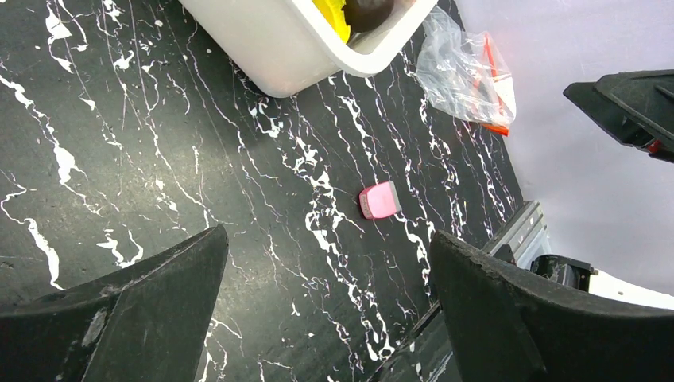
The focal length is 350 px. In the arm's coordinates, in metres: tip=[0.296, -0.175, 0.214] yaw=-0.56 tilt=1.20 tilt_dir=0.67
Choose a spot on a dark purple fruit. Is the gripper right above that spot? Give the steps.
Dark purple fruit: pixel (366, 19)
Spot straight below the gripper: (182, 250)
Error right in the picture ≈ 0.135 m
Error up in the picture ≈ 0.240 m
Picture right, in the arm's axes = (cos(yaw), sin(yaw)) = (cos(-0.56), sin(-0.56)) = (0.847, -0.531)
Picture up, in the arm's axes = (-sin(yaw), cos(yaw)) = (0.531, 0.847)
Move = error right · picture right + error up · picture up = 0.135 · (0.847, -0.531) + 0.240 · (0.531, 0.847) = (0.242, 0.132) m
Goal = tip + move = (0.296, -0.175) + (0.242, 0.132) = (0.538, -0.043) m
Distance to move = √(0.242² + 0.132²) = 0.276 m
Lined up (within 0.02 m)? 0.276 ≥ 0.02, so no
